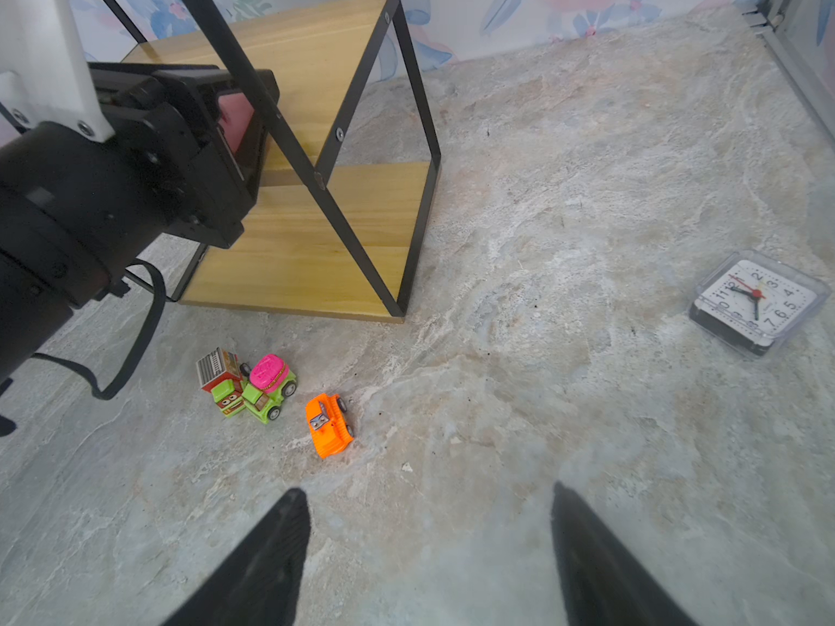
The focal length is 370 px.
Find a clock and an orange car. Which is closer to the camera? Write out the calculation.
Clock: at (757, 304), depth ≈ 25.7 cm
Orange car: at (330, 425), depth ≈ 29.4 cm
Compare the depths: 25.7 < 29.4
Closer to the camera: clock
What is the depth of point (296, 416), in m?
0.33
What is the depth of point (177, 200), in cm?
17.1
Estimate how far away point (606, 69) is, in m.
0.46
